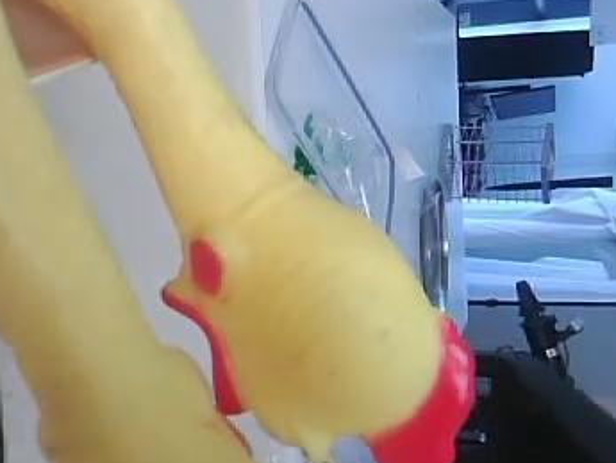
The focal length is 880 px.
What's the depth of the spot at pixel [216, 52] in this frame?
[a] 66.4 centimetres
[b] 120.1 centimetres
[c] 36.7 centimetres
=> [a]
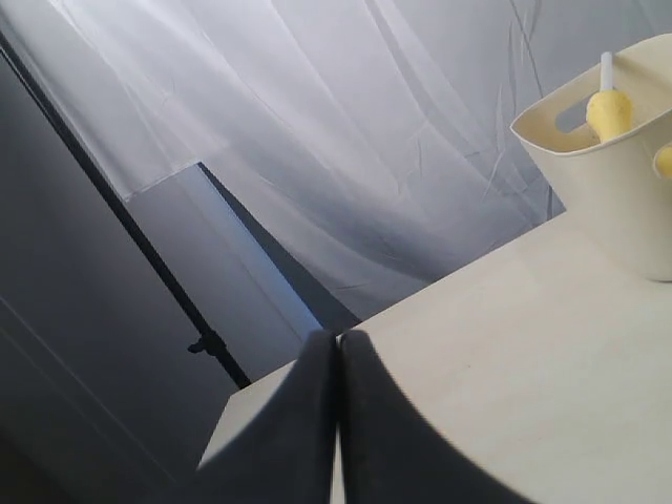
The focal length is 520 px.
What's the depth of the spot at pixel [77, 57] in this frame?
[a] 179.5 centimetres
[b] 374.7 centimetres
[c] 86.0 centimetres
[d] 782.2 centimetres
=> [c]
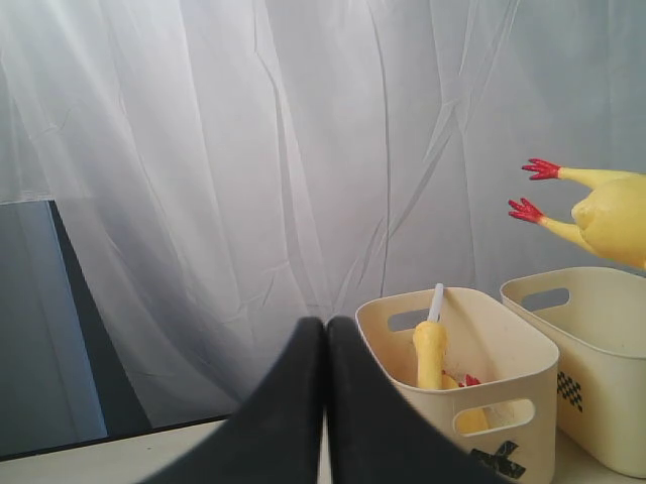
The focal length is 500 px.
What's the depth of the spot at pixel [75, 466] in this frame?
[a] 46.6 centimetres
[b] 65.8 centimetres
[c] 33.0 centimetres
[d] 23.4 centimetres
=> [b]
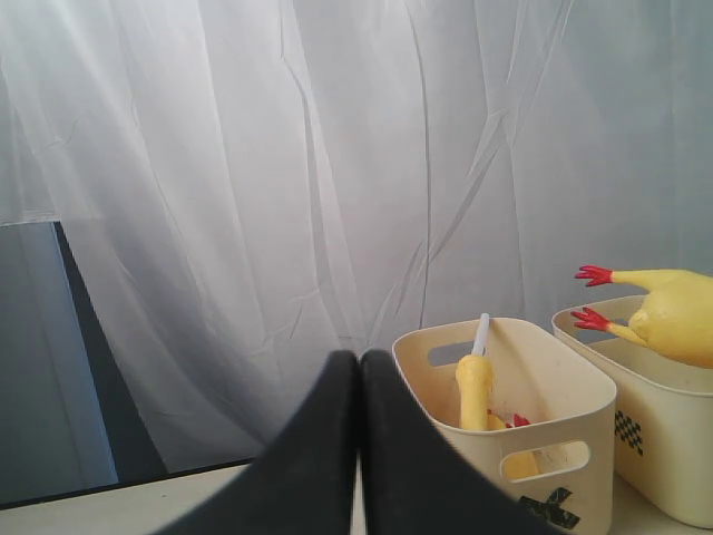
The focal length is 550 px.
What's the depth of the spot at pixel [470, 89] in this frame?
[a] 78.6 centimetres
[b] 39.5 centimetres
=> [a]
